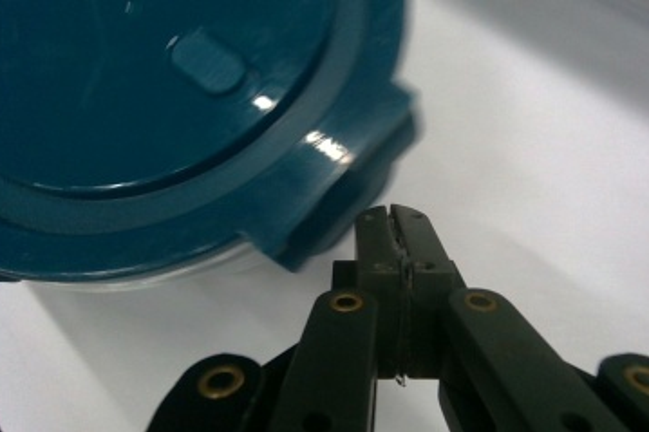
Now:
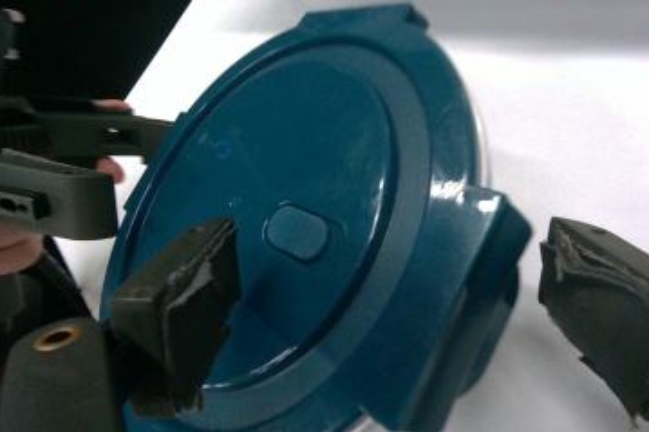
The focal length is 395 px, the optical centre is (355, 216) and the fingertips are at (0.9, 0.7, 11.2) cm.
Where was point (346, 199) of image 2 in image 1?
[270, 50]
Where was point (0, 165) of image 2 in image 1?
out of view
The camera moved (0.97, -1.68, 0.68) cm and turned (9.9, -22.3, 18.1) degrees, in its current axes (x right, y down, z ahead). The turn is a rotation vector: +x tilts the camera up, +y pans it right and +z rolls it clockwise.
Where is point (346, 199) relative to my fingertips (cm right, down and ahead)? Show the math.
In image 1: (270, 50)
Lens distortion: small
Corrected for the turn = (270, 50) rotated by (-9.9, 22.3, -18.1) degrees = (390, 137)
Shift in y = 137 - 199 = -62 px
Pixels from centre = 137 - 216 = -79 px
Depth = (focal length * move down - pixels from centre * move ahead) / shift = (395 * (-1.68) - (-79) * 0.68) / (-62) = (-663.6 - (-53.72)) / (-62) = -609.88 / (-62) = 9.8 cm
Right of the camera = (x - centre x) * depth / focal length = (346 - 355) * 9.8 / 395 = -0.2 cm
Down from the camera = (y - centre y) * depth / focal length = (199 - 216) * 9.8 / 395 = -0.4 cm
Offset = (right, down, depth) - fingertips = (-0.2, -0.4, 9.8) - (0.9, 0.7, 11.2) = (-1.1, -1.1, -1.4) cm
Would closing now pinch that exact spot? maybe
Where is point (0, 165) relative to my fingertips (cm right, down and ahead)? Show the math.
In image 1: out of view, so can't triangulate
Estimated depth: about 12.1 cm
Right of the camera = (x - centre x) * depth / focal length = (0 - 355) * 12.1 / 395 = -10.9 cm
Down from the camera = (y - centre y) * depth / focal length = (165 - 216) * 12.1 / 395 = -1.6 cm
Offset = (right, down, depth) - fingertips = (-10.9, -1.6, 12.1) - (0.9, 0.7, 11.2) = (-11.8, -2.3, 0.9) cm
Would closing now pinch that exact spot? no
